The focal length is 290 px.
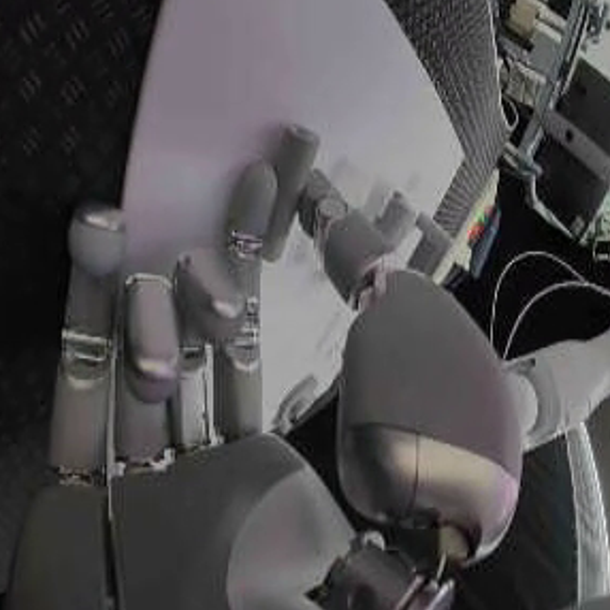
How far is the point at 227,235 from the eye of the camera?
0.124 metres

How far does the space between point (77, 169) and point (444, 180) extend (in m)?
0.366

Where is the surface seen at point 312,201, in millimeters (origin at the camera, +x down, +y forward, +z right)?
(-36, 121, 4)

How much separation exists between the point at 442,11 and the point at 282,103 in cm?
14.6

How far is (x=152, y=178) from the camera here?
0.266ft

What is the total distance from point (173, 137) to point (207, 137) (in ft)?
0.043

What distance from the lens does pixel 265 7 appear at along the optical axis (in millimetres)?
73

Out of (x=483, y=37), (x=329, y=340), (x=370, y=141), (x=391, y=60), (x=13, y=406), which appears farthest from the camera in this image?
(x=329, y=340)

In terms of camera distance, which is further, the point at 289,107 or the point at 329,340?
the point at 329,340

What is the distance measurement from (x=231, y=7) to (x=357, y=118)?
9.0 centimetres

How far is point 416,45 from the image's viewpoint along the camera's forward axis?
0.145 meters

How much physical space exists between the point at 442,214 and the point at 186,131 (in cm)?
43.0

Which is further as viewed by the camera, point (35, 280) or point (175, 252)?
point (175, 252)

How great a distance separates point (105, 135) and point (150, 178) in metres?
0.019

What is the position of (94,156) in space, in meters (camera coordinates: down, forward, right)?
(-0.036, 0.066, -0.063)

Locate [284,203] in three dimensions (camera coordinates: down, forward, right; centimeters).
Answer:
(-3.7, 12.6, -0.9)

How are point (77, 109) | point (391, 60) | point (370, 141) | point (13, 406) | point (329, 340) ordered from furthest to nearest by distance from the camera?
point (329, 340) → point (370, 141) → point (391, 60) → point (13, 406) → point (77, 109)

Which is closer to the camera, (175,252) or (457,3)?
(175,252)

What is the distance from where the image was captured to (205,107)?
8.1 centimetres

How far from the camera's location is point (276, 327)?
0.220 meters

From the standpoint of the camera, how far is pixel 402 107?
164 mm

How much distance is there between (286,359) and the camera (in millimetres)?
278

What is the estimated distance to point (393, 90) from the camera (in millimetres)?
148
